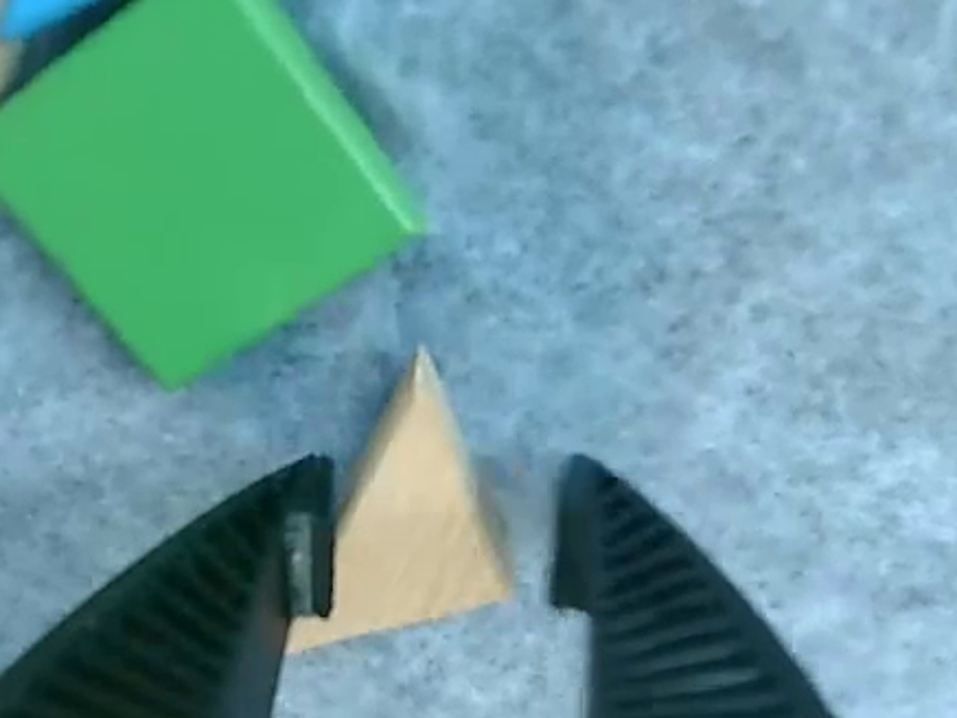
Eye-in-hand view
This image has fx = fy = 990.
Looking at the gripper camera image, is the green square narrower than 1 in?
no
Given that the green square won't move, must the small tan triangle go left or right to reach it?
left
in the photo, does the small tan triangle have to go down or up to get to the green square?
up
